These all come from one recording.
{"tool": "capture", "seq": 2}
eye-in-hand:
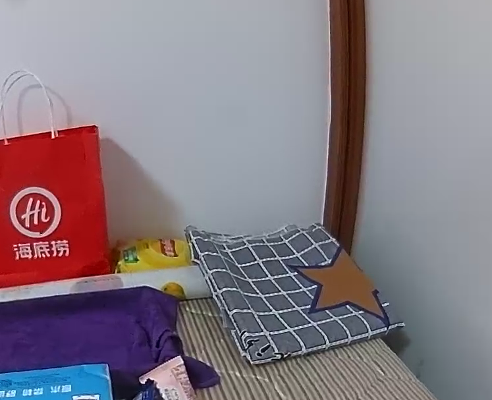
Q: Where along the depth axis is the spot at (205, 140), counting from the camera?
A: 29.4 inches
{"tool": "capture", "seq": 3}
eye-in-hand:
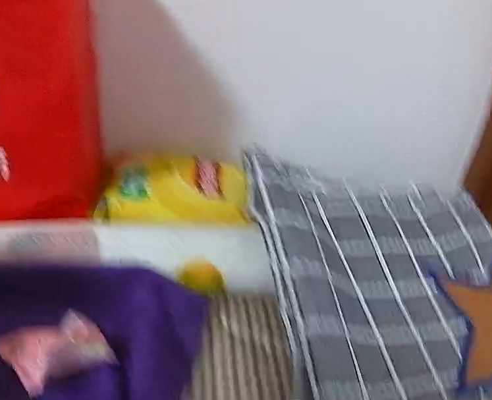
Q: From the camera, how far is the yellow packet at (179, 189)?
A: 14.6 inches
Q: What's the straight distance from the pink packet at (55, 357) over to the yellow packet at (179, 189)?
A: 7.9 inches
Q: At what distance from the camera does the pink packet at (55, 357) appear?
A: 8.1 inches
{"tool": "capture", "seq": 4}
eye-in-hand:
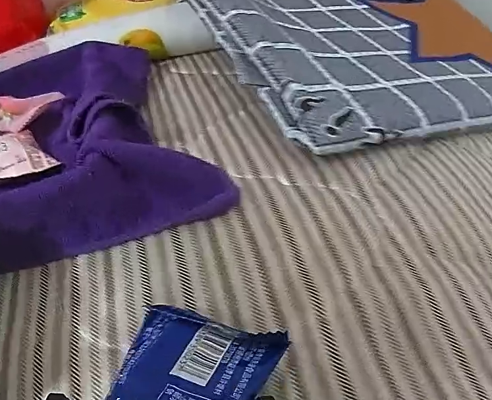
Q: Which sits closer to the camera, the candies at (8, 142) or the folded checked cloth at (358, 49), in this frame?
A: the candies
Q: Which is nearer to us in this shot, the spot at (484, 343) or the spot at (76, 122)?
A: the spot at (484, 343)
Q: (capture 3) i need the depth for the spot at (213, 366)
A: 10.2 inches
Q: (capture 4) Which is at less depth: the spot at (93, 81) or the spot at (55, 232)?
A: the spot at (55, 232)
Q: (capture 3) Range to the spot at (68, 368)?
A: 8.4 inches
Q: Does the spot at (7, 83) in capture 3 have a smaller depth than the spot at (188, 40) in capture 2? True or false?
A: true
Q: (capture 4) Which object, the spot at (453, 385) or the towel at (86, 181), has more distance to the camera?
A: the towel at (86, 181)
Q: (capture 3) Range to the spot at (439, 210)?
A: 15.4 inches
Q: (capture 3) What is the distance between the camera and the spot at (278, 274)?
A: 11.9 inches
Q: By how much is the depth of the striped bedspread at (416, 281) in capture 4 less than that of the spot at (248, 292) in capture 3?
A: 6.2 inches
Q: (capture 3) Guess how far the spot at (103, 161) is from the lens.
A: 15.6 inches
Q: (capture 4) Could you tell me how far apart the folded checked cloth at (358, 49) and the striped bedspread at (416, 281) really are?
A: 7.2 inches
